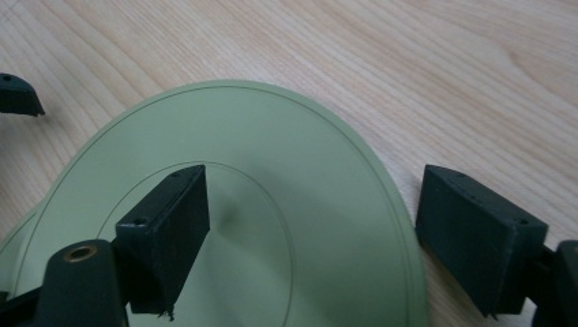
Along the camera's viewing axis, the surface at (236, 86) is 12.5 cm out.
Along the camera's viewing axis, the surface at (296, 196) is 10.3 cm out.
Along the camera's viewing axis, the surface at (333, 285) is 9.2 cm out.
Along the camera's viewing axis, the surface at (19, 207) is 15.5 cm out.
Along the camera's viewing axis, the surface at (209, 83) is 12.8 cm out.
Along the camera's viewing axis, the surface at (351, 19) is 13.8 cm out.
